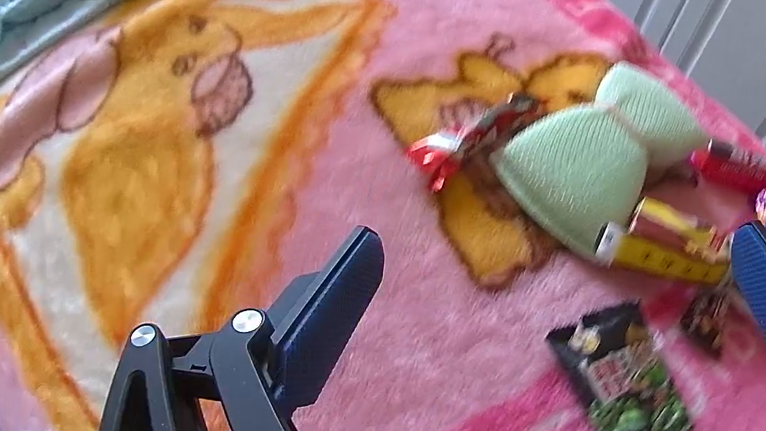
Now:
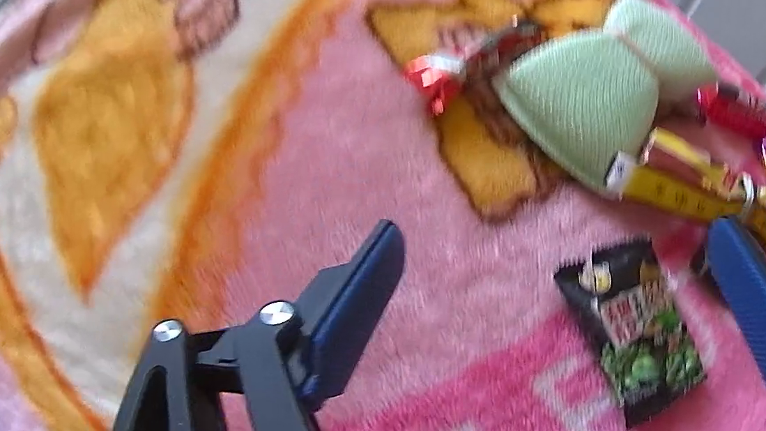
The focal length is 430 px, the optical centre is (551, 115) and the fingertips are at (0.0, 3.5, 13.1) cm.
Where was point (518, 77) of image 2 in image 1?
[513, 153]
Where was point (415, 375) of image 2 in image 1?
[419, 426]
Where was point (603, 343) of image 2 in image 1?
[592, 399]
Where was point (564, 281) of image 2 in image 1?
[556, 343]
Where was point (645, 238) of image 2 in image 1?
[634, 301]
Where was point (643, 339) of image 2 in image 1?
[630, 394]
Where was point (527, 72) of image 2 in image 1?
[522, 147]
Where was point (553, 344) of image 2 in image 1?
[546, 399]
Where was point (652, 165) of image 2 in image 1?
[638, 234]
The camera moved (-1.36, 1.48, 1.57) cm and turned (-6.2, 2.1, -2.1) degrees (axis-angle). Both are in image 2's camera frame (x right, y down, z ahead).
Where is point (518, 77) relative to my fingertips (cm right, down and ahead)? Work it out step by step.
In image 1: (513, 153)
Lens distortion: small
Without the rotation = (513, 153) rotated by (6.2, -2.1, 2.1) degrees = (497, 105)
Disparity in y = 105 - 77 = 28 px
Pixels from centre = 105 - 115 = -10 px
Depth = (focal length · move down - pixels from centre · move ahead) / disparity = (430 · 1.48 - (-10) · 1.57) / 28 = (636.4 - (-15.7)) / 28 = 652.1 / 28 = 23.3 cm
Right of the camera = (x - centre x) · depth / focal length = (518 - 551) · 23.3 / 430 = -1.8 cm
Down from the camera = (y - centre y) · depth / focal length = (77 - 115) · 23.3 / 430 = -2.1 cm
Offset = (right, down, depth) - fingertips = (-1.8, -2.1, 23.3) - (0.0, 3.5, 13.1) = (-1.8, -5.6, 10.2) cm
Is that point where the fingertips would close? no
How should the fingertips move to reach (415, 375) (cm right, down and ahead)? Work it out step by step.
In image 1: (419, 426)
Lens distortion: too large to triangulate
Depth ≈ 13.1 cm
Right of the camera ≈ -5.0 cm
Down from the camera ≈ 9.5 cm
Offset = (right, down, depth) - fingertips = (-5.0, 9.5, 13.1) - (0.0, 3.5, 13.1) = (-5.0, 6.0, 0.0) cm
Is that point where the fingertips would close? no
